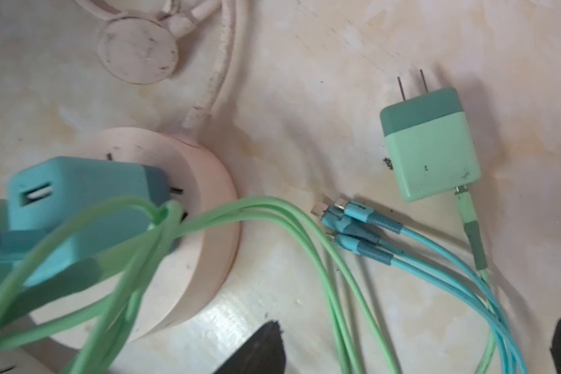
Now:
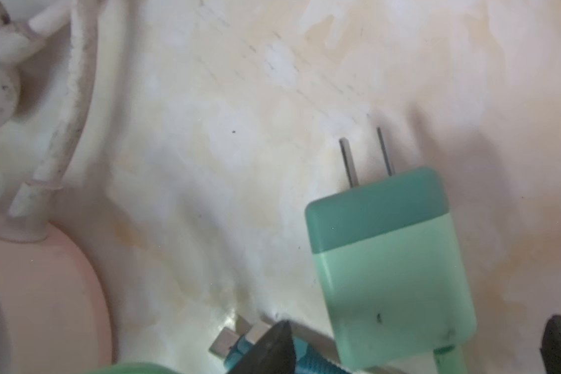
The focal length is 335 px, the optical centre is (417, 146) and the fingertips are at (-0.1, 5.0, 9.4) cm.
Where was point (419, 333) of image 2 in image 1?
[449, 175]
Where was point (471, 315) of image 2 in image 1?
[477, 167]
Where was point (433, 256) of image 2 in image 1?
[457, 132]
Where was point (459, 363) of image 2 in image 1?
[470, 200]
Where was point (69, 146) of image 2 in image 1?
[218, 87]
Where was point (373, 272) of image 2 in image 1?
[421, 142]
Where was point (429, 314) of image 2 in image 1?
[454, 164]
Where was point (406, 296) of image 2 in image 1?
[441, 155]
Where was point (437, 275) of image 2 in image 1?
[459, 143]
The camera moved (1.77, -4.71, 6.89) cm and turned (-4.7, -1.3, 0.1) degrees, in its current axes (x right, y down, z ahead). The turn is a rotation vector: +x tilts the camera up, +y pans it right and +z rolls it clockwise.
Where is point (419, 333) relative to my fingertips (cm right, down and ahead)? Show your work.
In image 1: (449, 175)
Lens distortion: small
Without the rotation = (449, 175) rotated by (4.7, 1.3, -0.1) degrees = (457, 147)
Shift in y = 147 − 333 = -186 px
Pixels from centre = 147 − 146 = 1 px
Depth = (focal length × move down − pixels from centre × move ahead) ÷ shift = (335 × (-4.71) − 1 × 6.89) ÷ (-186) = (-1577.85 − 6.89) ÷ (-186) = -1584.74 ÷ (-186) = 8.5 cm
Right of the camera ≈ 0.0 cm
Down from the camera ≈ 4.5 cm
Offset = (right, down, depth) − fingertips = (0.0, 4.5, 8.5) − (-0.1, 5.0, 9.4) = (0.1, -0.5, -0.9) cm
Between the fingers? yes
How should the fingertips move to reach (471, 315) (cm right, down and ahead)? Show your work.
In image 1: (477, 167)
Lens distortion: small
Without the rotation = (477, 167) rotated by (4.7, 1.3, -0.1) degrees = (485, 139)
Shift in y = 139 − 315 = -176 px
Pixels from centre = 139 − 146 = -7 px
Depth = (focal length × move down − pixels from centre × move ahead) ÷ shift = (335 × (-4.71) − (-7) × 6.89) ÷ (-176) = (-1577.85 − (-48.23)) ÷ (-176) = -1529.62 ÷ (-176) = 8.7 cm
Right of the camera ≈ 1.4 cm
Down from the camera ≈ 4.1 cm
Offset = (right, down, depth) − fingertips = (1.4, 4.1, 8.7) − (-0.1, 5.0, 9.4) = (1.5, -0.9, -0.7) cm
Between the fingers? maybe
